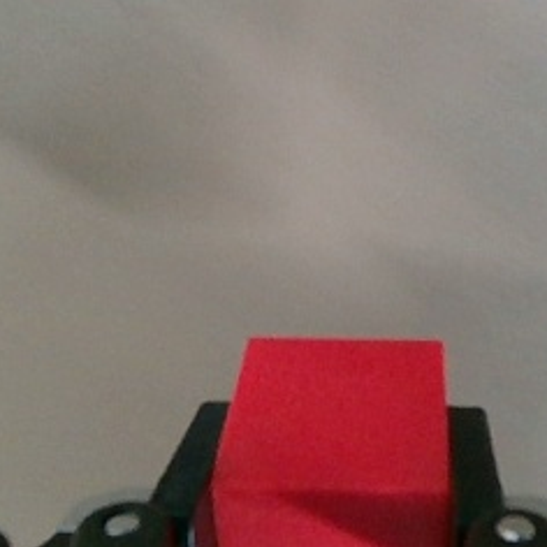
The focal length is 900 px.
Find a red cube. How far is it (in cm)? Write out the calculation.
Location: (334, 448)
Edge pixels: (214, 491), (448, 491)
Apparent span = 448 - 214 = 234 px
True span ~ 3.3 cm
Distance from the camera = focal length * true span / apparent span = 900 * 3.3 / 234 = 12.7 cm
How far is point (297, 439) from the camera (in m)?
0.14
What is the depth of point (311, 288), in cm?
24.1
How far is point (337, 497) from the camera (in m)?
0.13
